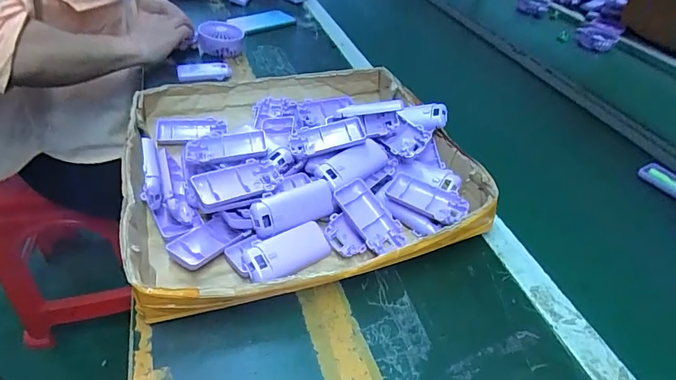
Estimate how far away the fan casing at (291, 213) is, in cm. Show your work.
Edges: (251, 221), (332, 192)
Actual size ≈ 9.4 cm
Apparent size = √((332 - 251)² + (221 - 192)²) = 86 px
Focal length ≈ 400 px
Distance from the camera = focal length · actual size / apparent size = 400 · 9.4 / 86 = 43.7 cm
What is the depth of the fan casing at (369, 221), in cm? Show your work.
Edges: (344, 186), (394, 249)
Actual size ≈ 9.1 cm
Apparent size = √((394 - 344)² + (249 - 186)²) = 80 px
Distance from the camera = focal length · actual size / apparent size = 400 · 9.1 / 80 = 45.5 cm
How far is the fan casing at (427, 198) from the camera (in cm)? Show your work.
Edges: (387, 183), (467, 213)
Actual size ≈ 10.4 cm
Apparent size = √((467 - 387)² + (213 - 183)²) = 85 px
Distance from the camera = focal length · actual size / apparent size = 400 · 10.4 / 85 = 48.9 cm
